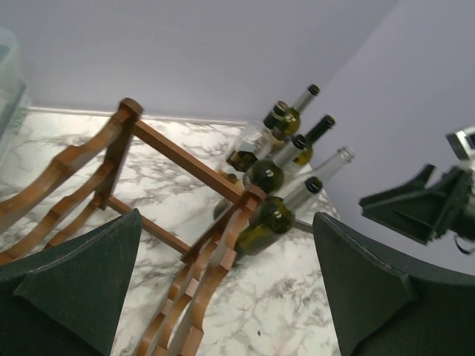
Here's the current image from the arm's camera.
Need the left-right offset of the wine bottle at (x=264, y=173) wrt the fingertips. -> Right 2.1 inches
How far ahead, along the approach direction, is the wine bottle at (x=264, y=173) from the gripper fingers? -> 11.1 inches
